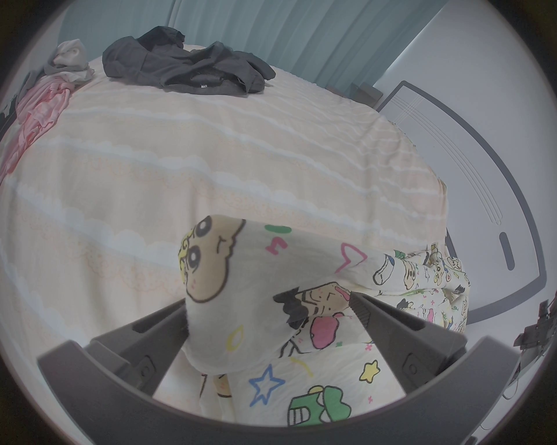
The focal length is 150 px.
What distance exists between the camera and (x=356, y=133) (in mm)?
398

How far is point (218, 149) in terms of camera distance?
13.8 centimetres

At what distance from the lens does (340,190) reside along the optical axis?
19.3 centimetres

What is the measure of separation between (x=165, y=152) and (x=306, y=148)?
185 mm

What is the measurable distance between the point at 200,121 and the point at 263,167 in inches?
4.03

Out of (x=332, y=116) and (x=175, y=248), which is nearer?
(x=175, y=248)

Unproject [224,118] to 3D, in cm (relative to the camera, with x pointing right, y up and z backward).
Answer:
(-7.1, 14.0, -17.0)

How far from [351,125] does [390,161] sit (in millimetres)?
184

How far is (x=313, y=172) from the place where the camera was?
18.5 cm

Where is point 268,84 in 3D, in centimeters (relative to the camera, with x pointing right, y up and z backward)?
(-2.6, 41.3, -35.0)

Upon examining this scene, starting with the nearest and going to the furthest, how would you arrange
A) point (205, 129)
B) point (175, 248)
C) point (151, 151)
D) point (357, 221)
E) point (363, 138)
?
point (175, 248)
point (151, 151)
point (205, 129)
point (357, 221)
point (363, 138)

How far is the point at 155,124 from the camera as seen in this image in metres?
0.121

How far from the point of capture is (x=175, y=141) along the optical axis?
121mm

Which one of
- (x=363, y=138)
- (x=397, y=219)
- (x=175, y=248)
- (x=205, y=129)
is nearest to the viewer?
(x=175, y=248)

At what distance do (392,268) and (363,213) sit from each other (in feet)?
0.346

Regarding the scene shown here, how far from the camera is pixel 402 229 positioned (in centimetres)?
23.2

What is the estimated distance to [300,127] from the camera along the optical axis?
0.805 ft

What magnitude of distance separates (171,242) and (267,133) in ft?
0.591

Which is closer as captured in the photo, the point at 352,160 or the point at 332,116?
the point at 352,160

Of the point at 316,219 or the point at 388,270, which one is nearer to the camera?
the point at 388,270

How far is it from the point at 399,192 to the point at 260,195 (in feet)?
1.174

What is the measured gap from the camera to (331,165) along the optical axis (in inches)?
8.48

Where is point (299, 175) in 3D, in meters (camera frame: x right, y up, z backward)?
(0.025, 0.055, -0.169)
